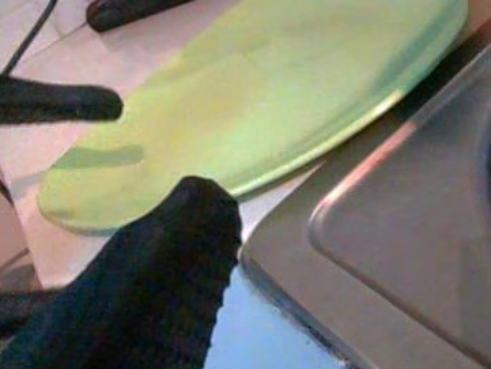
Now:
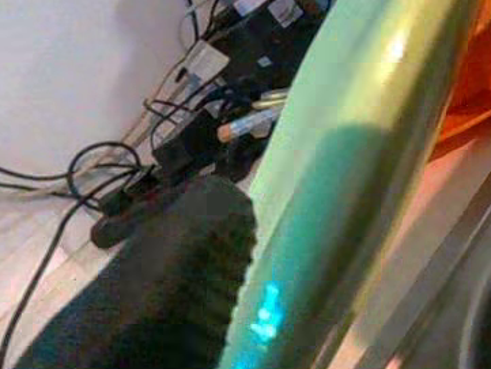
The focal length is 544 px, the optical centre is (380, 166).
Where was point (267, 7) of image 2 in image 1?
out of view
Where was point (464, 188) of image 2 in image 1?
out of view
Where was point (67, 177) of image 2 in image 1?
out of view
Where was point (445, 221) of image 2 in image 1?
[482, 14]
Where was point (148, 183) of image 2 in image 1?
out of view
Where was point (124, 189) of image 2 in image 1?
out of view
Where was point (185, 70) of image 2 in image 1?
out of view
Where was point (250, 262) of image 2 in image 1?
on the gripper
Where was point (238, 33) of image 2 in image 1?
out of view
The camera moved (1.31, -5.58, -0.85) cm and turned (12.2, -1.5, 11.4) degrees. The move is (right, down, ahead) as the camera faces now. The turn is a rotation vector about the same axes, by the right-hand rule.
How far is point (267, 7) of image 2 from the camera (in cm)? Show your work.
In image 1: out of view, so can't triangulate
Estimated depth ≈ 67.1 cm
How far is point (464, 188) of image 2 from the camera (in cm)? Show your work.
In image 1: out of view, so can't triangulate
Estimated depth ≈ 30.4 cm
